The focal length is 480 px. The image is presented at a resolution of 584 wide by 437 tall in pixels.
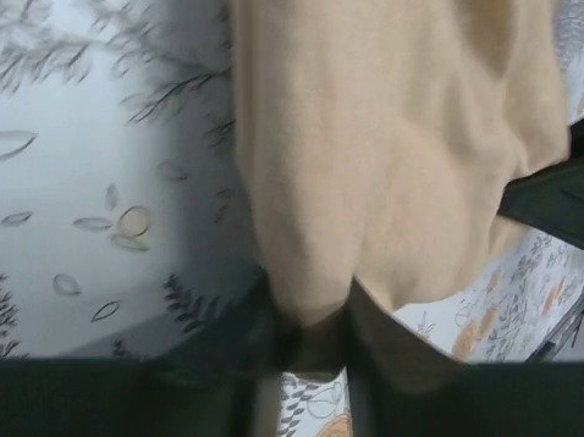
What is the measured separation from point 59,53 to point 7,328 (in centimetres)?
5.4

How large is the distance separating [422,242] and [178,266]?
94mm

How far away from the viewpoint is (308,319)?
12.1cm

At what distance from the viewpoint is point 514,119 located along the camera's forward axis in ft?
0.653

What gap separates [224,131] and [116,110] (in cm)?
2.9

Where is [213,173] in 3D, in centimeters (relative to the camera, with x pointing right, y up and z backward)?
(-2.0, 1.1, -12.2)

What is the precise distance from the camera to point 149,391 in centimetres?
3.6

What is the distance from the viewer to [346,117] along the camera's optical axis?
0.112 m

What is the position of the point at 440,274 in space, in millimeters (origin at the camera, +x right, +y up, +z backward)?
(61, -23, -195)

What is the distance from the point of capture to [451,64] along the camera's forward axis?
0.163 metres

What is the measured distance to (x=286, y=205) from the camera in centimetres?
11.0

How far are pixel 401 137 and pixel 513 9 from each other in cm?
6.6

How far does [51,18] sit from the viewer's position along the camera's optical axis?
86 mm

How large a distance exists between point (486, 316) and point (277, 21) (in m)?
0.309

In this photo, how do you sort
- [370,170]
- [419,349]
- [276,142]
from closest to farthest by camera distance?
[419,349] → [276,142] → [370,170]

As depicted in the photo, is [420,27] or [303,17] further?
[420,27]

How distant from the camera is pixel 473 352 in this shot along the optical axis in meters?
0.347

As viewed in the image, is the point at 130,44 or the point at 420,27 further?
the point at 420,27

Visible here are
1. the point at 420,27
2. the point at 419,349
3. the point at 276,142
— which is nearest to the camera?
the point at 419,349

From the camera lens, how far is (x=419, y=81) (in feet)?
0.522

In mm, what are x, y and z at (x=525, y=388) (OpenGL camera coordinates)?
(16, -11, -31)

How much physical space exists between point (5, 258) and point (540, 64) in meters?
0.201

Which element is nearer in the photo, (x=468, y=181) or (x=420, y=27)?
(x=420, y=27)
